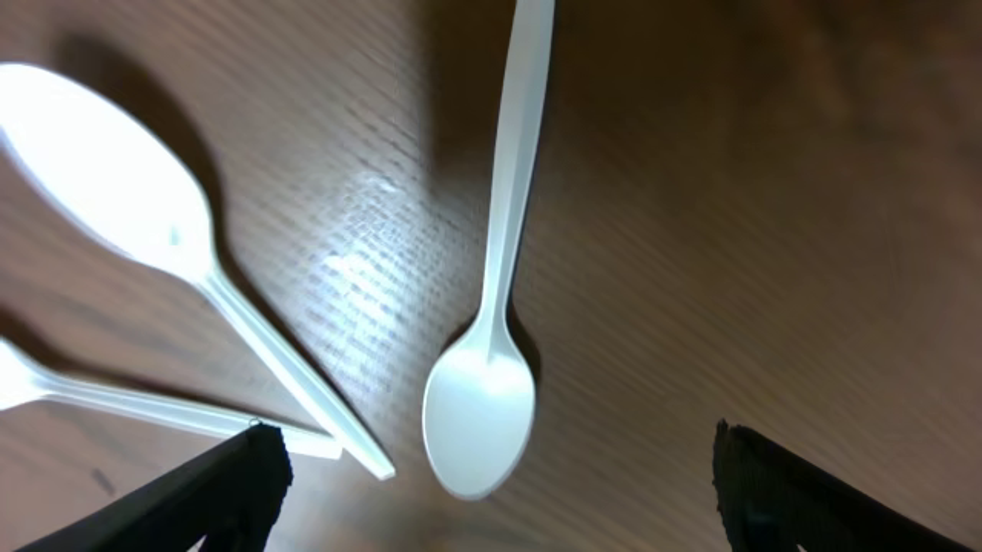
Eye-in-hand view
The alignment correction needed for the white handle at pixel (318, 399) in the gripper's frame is 6.4 cm left and 4.7 cm down.
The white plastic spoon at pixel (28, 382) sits 18.5 cm from the gripper's fingertips.
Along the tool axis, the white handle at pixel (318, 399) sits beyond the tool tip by 7.1 cm.
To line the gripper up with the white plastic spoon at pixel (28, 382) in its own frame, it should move 16.6 cm left and 3.9 cm down.
